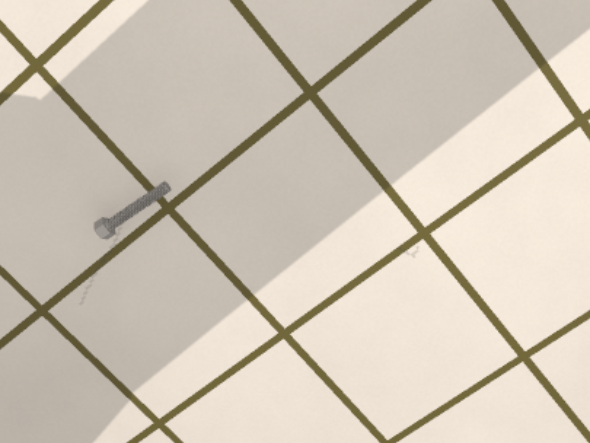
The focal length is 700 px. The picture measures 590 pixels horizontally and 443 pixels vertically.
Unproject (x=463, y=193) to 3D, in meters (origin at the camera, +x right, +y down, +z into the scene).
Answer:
(0.042, -0.007, 0.172)

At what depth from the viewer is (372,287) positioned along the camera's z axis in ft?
0.594

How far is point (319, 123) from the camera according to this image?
166 millimetres

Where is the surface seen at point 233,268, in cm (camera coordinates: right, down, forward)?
(-1.6, 1.2, 18.0)

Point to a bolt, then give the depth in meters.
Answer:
[128, 212], 0.171 meters

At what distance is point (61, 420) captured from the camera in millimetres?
196

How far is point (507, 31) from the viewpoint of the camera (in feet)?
0.521

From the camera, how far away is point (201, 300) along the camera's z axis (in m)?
0.183

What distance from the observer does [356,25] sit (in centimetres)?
15.8

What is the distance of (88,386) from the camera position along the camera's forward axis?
19.2 centimetres

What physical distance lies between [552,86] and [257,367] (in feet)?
0.340

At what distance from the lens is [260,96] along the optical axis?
0.539 ft

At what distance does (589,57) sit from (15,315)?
15.7 centimetres
